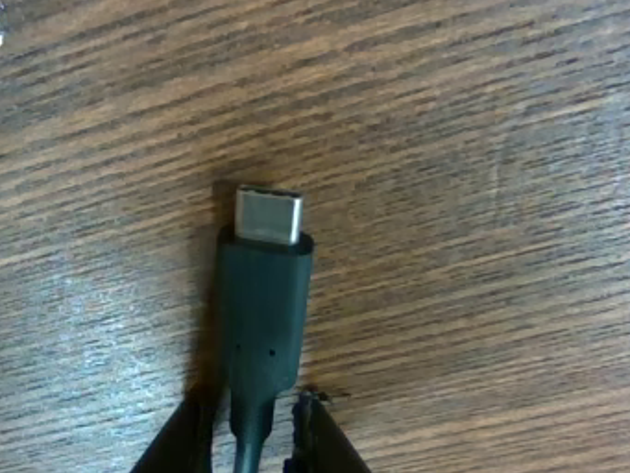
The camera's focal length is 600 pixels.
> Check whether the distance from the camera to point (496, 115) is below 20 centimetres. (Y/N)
Y
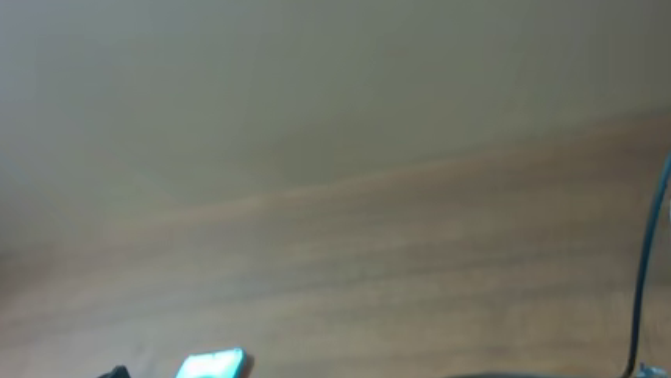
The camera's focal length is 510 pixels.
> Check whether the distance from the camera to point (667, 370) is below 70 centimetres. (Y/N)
Y
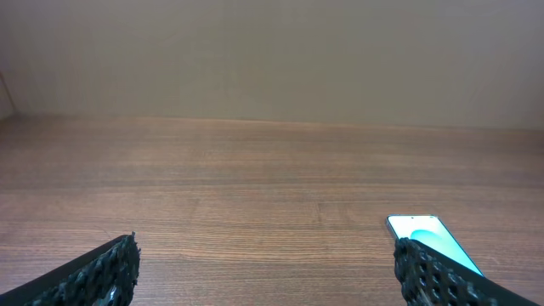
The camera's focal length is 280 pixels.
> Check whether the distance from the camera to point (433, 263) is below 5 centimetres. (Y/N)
N
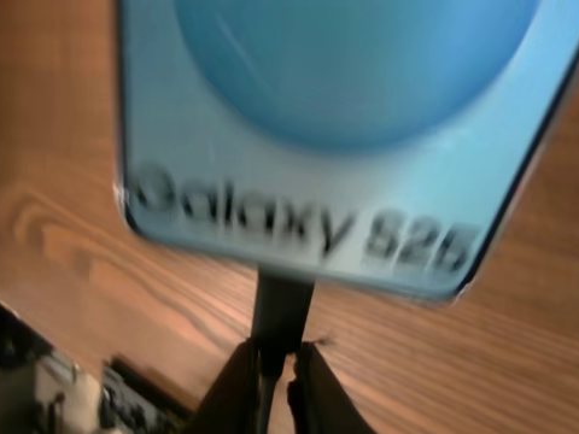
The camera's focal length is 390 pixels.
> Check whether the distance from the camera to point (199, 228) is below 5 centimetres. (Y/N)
N
